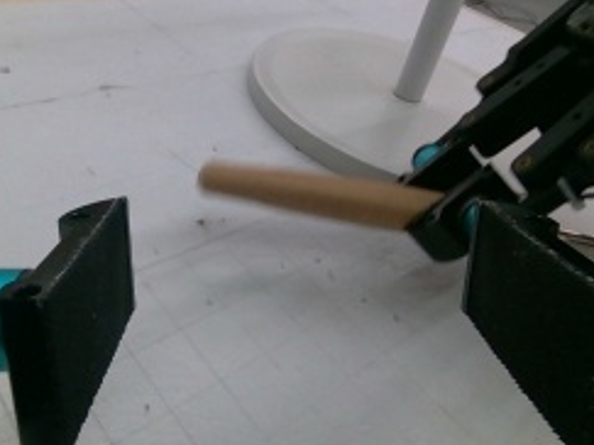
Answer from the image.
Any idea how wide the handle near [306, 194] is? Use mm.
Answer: About 17 mm, judging by the image.
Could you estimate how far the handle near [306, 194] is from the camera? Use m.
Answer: Estimated at 0.210 m.
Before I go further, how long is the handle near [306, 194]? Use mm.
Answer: Roughly 90 mm.
